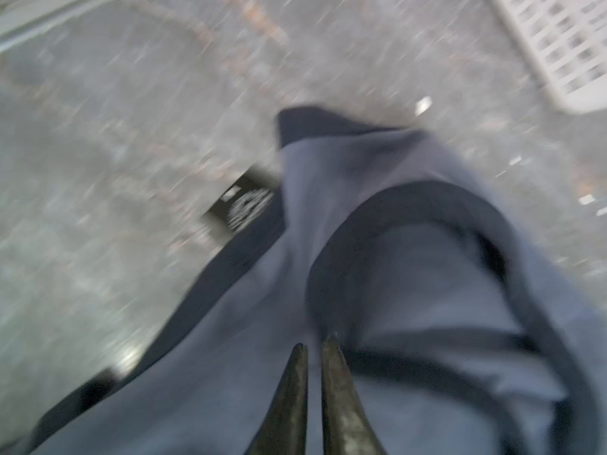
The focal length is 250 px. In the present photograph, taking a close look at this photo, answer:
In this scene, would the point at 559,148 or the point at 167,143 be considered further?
the point at 559,148

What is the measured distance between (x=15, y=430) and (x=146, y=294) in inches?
2.55

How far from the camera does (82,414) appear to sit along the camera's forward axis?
0.112 m

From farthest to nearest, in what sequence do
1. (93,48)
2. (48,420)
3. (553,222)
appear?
(553,222) > (93,48) > (48,420)

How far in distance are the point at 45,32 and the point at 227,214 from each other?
0.420 feet

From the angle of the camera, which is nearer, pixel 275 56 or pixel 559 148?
pixel 275 56

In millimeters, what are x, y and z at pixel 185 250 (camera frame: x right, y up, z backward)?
(-57, -10, -127)

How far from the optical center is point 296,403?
0.212 ft

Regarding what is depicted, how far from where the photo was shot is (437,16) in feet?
0.561

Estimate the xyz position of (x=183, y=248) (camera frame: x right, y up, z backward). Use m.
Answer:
(-0.058, -0.010, -0.127)

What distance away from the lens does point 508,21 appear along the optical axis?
0.175 m

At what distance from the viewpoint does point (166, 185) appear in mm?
130

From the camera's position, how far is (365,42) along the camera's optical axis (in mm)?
159

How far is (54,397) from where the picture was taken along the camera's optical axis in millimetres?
112

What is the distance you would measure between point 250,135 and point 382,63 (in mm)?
97

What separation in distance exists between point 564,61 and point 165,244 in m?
0.265

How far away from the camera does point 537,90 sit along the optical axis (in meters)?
0.174

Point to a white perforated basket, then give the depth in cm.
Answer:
[600,52], 13.9 cm
